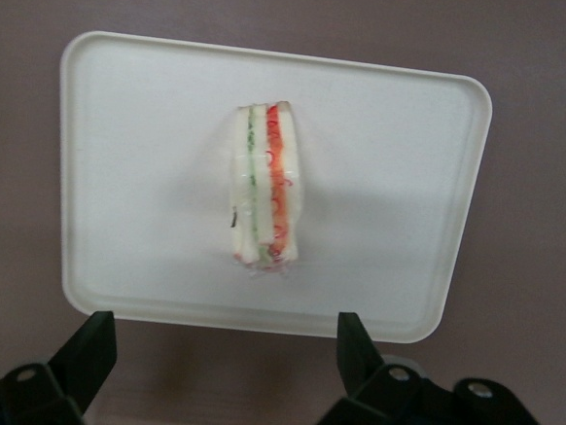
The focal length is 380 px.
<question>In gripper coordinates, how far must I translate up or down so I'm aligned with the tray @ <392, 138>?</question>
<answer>Move the gripper 0.074 metres up.</answer>
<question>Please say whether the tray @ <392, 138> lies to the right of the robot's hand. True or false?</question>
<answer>true</answer>
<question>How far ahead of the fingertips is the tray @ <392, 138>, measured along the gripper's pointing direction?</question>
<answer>Around 0.197 metres forward.</answer>
